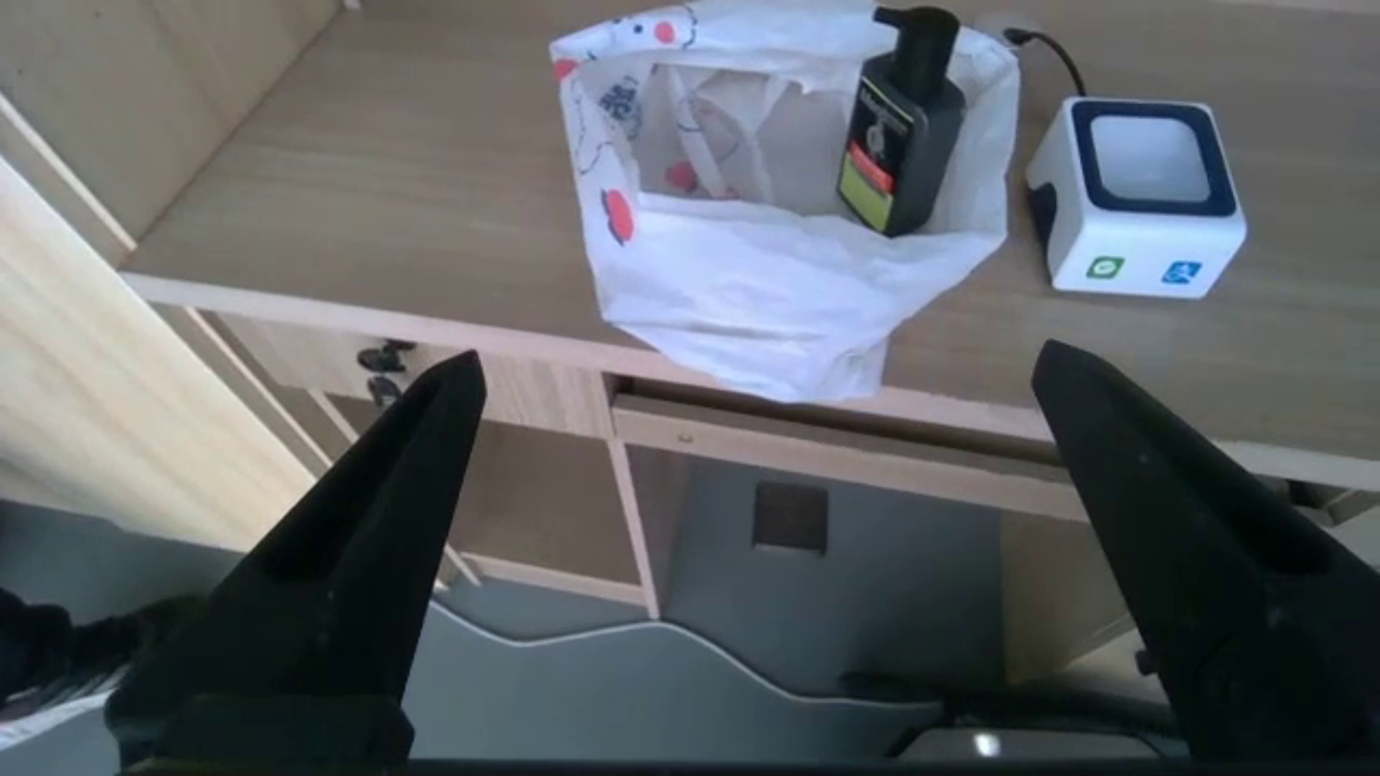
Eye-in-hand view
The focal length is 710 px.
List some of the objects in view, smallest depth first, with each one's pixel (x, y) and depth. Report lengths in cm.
- black pump bottle: [906, 119]; 40.3 cm
- white plastic bag: [708, 139]; 51.2 cm

